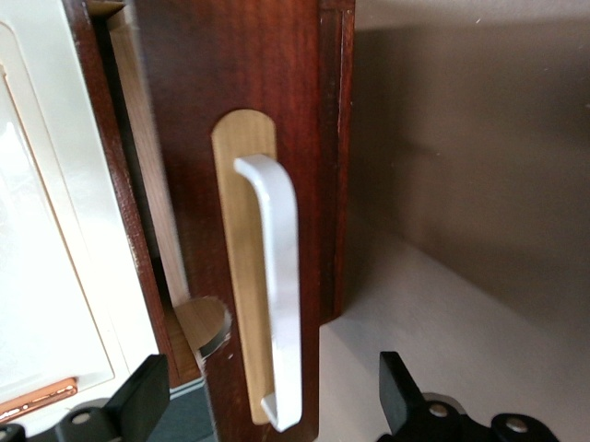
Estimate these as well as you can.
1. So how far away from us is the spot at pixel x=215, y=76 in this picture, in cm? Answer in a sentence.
The distance from the camera to the spot at pixel x=215, y=76 is 15 cm.
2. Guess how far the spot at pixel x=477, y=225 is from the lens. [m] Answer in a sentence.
Relative to the camera, the spot at pixel x=477, y=225 sits at a depth of 0.24 m.
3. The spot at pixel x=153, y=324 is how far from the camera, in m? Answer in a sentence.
The distance between the lens and the spot at pixel x=153, y=324 is 0.33 m.
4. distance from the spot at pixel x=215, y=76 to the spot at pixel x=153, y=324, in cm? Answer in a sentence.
In the real scene, the spot at pixel x=215, y=76 and the spot at pixel x=153, y=324 are separated by 25 cm, point to point.
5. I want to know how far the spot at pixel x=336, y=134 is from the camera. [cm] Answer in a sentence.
The range from the camera to the spot at pixel x=336, y=134 is 34 cm.
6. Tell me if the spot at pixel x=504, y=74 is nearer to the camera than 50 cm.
Yes.
